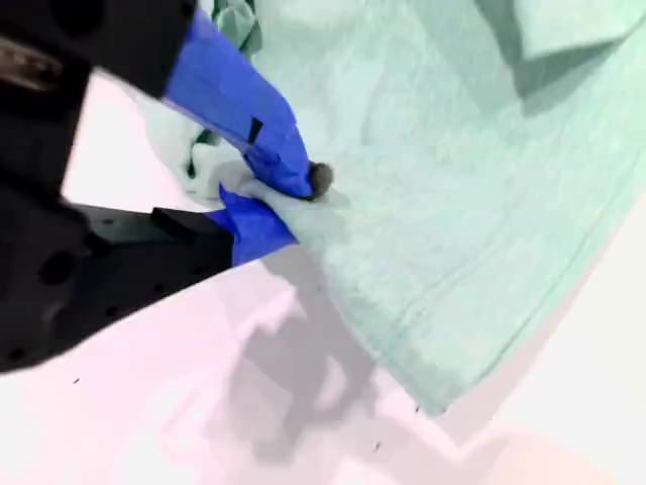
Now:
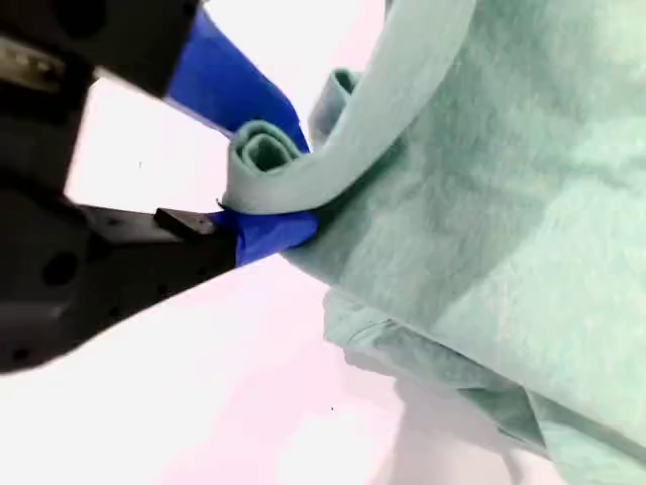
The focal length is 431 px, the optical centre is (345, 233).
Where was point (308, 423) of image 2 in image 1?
[130, 199]
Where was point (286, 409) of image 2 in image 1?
[116, 189]
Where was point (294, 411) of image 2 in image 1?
[122, 190]
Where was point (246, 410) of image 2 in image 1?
[82, 187]
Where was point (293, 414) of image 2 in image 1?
[120, 192]
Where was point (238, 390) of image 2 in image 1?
[79, 171]
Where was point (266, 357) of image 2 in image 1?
[112, 148]
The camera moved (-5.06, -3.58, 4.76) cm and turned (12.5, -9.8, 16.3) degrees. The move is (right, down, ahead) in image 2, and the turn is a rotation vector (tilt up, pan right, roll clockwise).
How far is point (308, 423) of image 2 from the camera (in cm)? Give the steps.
Match in image 1: (130, 199)
Lens distortion: too large to triangulate
Depth by eye ~ 20.0 cm
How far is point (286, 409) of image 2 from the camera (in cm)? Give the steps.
Match in image 1: (116, 189)
Lens distortion: too large to triangulate
Depth by eye ~ 21.3 cm
